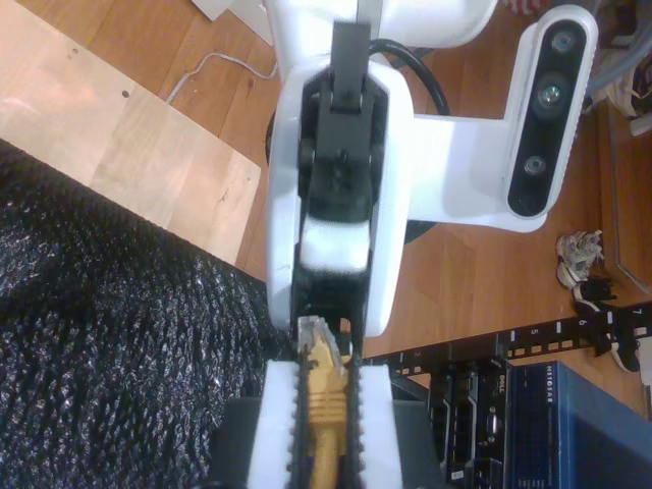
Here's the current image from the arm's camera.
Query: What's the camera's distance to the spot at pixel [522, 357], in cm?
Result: 56cm or so.
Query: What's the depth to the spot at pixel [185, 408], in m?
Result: I'd estimate 0.21m.
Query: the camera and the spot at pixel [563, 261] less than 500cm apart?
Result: yes
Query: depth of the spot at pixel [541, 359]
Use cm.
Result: Maybe 56cm.
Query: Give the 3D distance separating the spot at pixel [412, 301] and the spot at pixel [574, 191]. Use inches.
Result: roughly 56in
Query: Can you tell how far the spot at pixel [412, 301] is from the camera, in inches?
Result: Maybe 77in.
